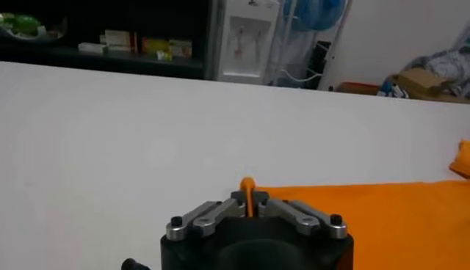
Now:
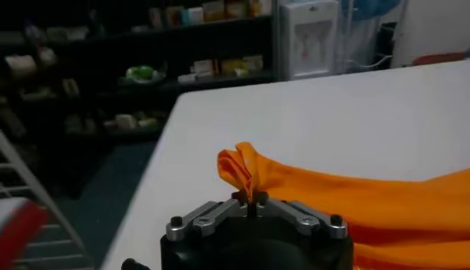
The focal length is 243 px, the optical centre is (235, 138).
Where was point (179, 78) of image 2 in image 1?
[81, 45]
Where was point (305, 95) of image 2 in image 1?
[194, 104]
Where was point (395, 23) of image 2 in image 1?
[329, 44]
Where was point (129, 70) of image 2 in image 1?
[0, 16]
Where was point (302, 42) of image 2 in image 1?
[237, 38]
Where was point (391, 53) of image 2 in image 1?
[321, 72]
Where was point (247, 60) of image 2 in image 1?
[174, 44]
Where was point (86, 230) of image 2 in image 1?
out of view
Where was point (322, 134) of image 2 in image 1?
[181, 191]
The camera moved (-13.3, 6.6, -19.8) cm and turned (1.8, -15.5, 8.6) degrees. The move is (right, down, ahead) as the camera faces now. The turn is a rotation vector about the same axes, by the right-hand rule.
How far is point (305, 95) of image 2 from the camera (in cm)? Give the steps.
Same point in image 1: (194, 104)
Lens distortion: small
With the camera's turn undone = (194, 104) rotated by (-1.8, 15.5, -8.6) degrees = (256, 114)
Disparity in x = 256 - 305 = -49 px
Pixels from centre = 256 - 235 = 21 px
Depth = (focal length · move right - pixels from centre · move ahead) / disparity = (243 · (-13.3) - 21 · (-19.8)) / (-49) = (-3231.9 - (-415.8)) / (-49) = -2816.1 / (-49) = 57.5 cm
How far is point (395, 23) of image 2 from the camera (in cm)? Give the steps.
Same point in image 1: (329, 44)
Lens distortion: small
With the camera's turn undone = (329, 44) rotated by (-1.8, 15.5, -8.6) degrees = (395, 19)
Disparity in y = 19 - 23 = -4 px, too small to triangulate
Depth ≈ 168.4 cm
